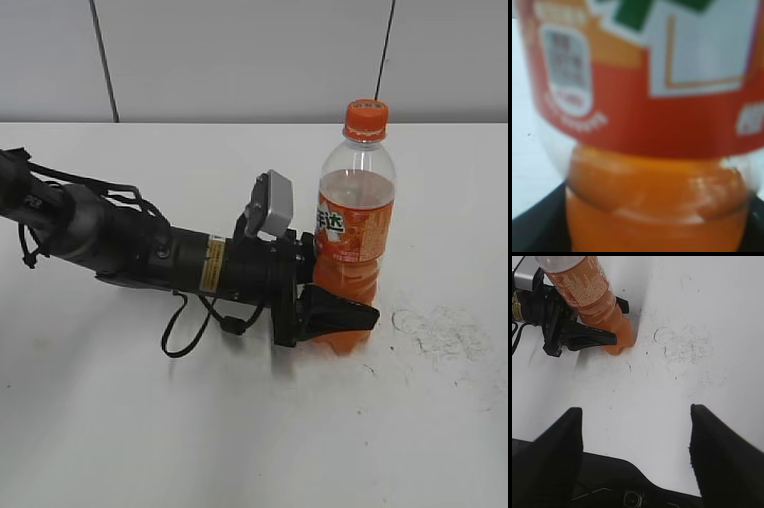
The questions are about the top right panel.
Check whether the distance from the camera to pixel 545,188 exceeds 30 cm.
No.

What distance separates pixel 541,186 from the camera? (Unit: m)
~0.17 m.

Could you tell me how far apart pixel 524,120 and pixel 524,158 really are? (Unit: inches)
~2 in.

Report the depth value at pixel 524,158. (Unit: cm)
~19 cm.

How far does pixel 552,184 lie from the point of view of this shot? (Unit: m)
~0.18 m.

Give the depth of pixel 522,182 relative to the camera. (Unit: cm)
~17 cm.

